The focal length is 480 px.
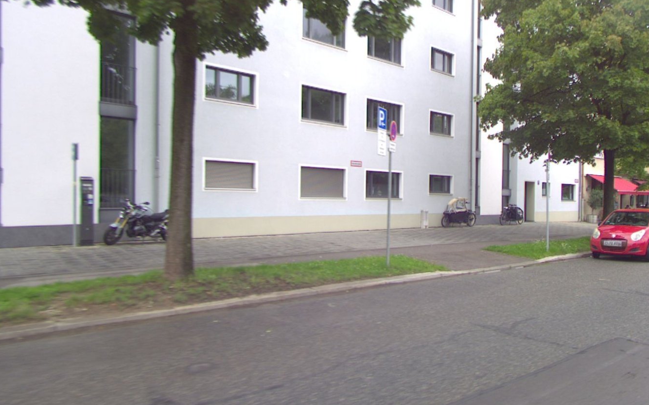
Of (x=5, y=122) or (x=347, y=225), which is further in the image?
(x=347, y=225)

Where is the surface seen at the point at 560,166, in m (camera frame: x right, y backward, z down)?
(15.08, -29.69, -2.24)

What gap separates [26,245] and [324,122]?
1011 centimetres

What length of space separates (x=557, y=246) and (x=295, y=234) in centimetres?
833

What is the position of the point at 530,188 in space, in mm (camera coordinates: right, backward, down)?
(12483, -28322, -848)

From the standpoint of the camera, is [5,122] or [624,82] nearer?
[5,122]

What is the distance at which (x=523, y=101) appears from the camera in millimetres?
16980

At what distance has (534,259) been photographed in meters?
12.6

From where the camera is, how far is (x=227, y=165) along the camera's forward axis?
16.0 meters

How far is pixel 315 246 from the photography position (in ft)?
43.4

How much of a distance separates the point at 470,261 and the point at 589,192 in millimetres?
25461

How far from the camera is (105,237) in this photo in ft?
44.4

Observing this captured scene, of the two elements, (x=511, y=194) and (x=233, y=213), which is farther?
(x=511, y=194)

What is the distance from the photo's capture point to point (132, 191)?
48.0 ft

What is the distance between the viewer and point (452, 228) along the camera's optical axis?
2013 centimetres

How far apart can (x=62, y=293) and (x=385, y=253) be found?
280 inches

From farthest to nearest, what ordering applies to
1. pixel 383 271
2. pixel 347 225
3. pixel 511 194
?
pixel 511 194
pixel 347 225
pixel 383 271

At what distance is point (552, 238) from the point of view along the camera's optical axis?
55.3ft

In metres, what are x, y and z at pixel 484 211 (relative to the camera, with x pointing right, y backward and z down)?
(8.65, -25.36, 0.48)

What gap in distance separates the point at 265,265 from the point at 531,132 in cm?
1225

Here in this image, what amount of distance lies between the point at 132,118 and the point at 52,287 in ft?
27.4

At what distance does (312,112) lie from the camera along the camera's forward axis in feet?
68.5

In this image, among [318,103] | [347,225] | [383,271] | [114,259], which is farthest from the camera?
[318,103]
